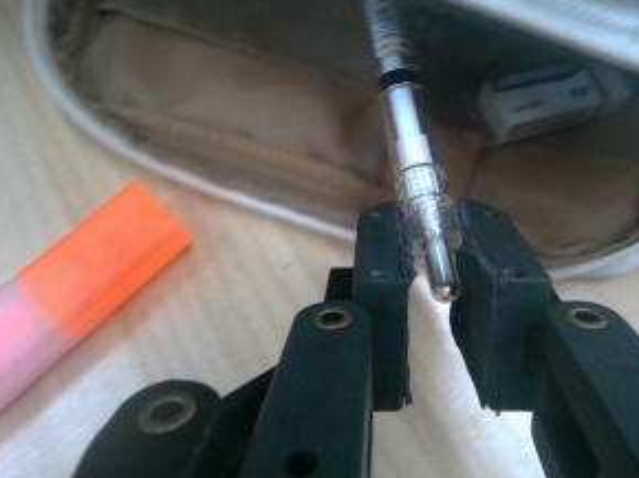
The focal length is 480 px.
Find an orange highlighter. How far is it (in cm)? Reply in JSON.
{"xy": [53, 289], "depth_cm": 12.4}
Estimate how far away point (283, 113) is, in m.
0.153
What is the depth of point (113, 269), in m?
0.128
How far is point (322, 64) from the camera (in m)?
0.158
